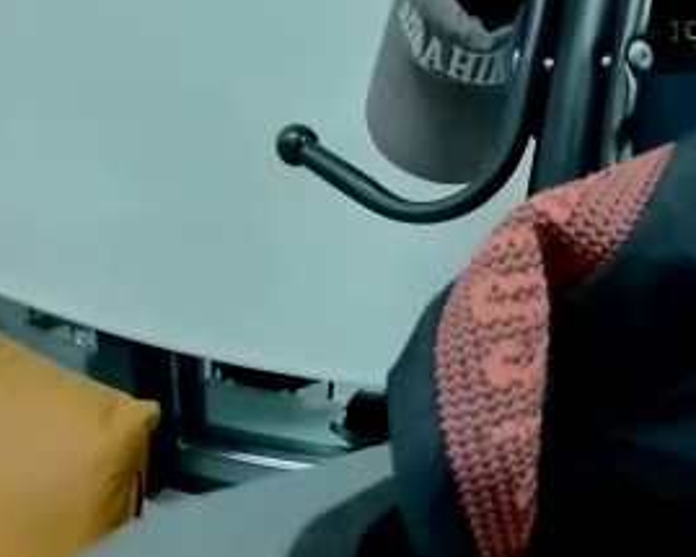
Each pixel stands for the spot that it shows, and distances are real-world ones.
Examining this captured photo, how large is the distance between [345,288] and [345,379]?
5.22 inches

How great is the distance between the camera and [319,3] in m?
0.478

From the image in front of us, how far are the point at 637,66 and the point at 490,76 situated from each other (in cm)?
8.7

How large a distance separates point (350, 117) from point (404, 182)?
0.111 meters

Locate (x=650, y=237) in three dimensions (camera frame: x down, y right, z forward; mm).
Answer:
(-8, 63, 66)

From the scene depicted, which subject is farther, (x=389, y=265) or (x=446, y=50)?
(x=389, y=265)

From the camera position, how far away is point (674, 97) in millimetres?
123

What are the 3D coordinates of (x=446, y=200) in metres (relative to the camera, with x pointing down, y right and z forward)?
(-0.032, 0.039, 0.158)

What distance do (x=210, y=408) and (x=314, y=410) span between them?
26.0 cm

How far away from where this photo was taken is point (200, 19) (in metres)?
0.512

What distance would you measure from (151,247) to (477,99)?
53.3 centimetres

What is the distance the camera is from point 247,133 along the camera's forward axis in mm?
530

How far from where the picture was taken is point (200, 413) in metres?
0.930

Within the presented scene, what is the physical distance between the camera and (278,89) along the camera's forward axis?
1.677 ft

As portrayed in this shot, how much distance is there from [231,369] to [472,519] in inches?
52.94

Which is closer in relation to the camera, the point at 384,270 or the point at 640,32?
the point at 640,32

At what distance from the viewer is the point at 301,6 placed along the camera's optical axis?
483mm

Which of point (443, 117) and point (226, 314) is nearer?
point (443, 117)

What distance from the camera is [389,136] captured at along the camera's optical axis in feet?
0.856

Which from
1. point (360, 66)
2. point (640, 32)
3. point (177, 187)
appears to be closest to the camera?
point (640, 32)

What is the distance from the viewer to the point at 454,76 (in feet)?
0.590

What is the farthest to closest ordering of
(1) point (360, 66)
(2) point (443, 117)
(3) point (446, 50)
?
(1) point (360, 66) → (2) point (443, 117) → (3) point (446, 50)

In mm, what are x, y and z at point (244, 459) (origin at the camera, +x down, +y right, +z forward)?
(374, -232, 844)
